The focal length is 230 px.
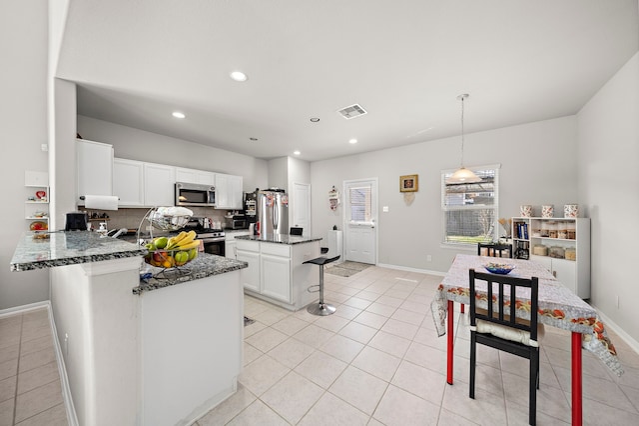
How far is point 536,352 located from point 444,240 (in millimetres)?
3407

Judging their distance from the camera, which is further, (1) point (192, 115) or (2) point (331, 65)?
(1) point (192, 115)

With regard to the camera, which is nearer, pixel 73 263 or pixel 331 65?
pixel 73 263

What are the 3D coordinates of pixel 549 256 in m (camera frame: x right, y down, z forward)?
(3.36, 0.63, 3.40)

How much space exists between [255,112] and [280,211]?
2.30 metres

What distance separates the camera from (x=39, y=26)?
308cm

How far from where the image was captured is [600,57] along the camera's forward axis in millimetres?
2242

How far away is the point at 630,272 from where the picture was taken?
2.37 m

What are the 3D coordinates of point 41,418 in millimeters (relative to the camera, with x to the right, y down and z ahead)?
(-1873, 1382, 1570)

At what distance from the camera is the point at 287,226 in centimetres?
595

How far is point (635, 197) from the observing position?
2.30 meters

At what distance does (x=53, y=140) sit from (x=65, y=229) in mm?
1080

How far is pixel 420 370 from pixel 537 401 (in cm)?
77

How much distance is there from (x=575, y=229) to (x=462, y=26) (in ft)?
10.5

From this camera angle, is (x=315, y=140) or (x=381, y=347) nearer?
(x=381, y=347)

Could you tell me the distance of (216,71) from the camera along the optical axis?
239 cm

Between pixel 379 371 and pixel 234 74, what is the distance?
317 centimetres

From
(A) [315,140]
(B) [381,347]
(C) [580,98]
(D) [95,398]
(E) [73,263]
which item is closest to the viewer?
(E) [73,263]

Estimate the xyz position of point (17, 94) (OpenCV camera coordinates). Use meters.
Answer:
(-3.99, -1.56, 3.08)

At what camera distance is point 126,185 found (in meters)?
3.75

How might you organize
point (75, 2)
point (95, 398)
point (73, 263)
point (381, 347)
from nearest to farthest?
point (73, 263) → point (95, 398) → point (75, 2) → point (381, 347)

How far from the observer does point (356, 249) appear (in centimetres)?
591

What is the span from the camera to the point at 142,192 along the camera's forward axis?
3.93m
